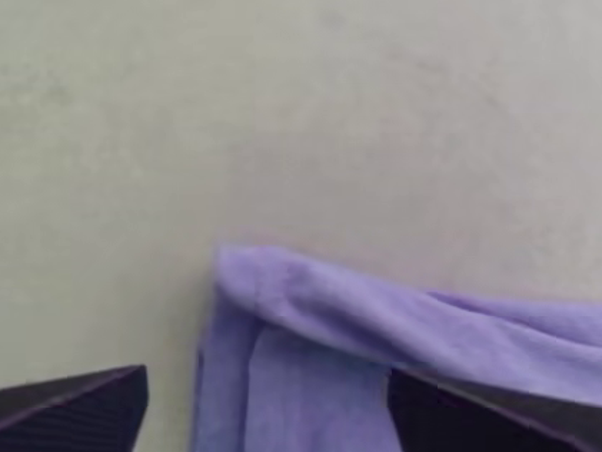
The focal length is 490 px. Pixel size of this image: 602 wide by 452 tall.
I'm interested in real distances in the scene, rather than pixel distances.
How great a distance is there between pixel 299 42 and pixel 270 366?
4.89 inches

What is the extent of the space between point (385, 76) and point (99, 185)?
0.118 meters

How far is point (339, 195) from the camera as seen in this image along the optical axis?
0.182m

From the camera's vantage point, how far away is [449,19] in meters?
0.200

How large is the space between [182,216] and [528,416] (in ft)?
0.447

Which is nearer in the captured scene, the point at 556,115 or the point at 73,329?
the point at 73,329

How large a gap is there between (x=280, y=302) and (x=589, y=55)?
202 millimetres

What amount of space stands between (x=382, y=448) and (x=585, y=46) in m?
0.218

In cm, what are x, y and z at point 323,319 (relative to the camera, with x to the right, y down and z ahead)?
(0.8, 3.3, 17.1)

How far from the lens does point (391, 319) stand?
17.3 cm

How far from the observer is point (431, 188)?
0.621 feet

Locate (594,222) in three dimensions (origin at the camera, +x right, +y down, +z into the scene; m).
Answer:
(0.139, -0.003, 0.204)

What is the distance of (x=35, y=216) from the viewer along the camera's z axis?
0.532ft

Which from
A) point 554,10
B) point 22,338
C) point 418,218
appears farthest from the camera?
point 554,10

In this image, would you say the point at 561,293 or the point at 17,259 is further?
the point at 561,293

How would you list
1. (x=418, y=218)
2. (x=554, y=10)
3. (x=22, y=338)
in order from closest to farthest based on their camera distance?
(x=22, y=338) < (x=418, y=218) < (x=554, y=10)

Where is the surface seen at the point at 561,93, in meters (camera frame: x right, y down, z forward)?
(0.125, -0.064, 0.208)

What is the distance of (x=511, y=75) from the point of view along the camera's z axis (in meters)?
0.203

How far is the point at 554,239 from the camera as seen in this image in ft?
0.650

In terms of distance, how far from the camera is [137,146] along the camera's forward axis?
171mm

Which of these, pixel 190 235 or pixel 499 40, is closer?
pixel 190 235

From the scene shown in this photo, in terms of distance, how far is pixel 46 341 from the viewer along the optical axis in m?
0.158
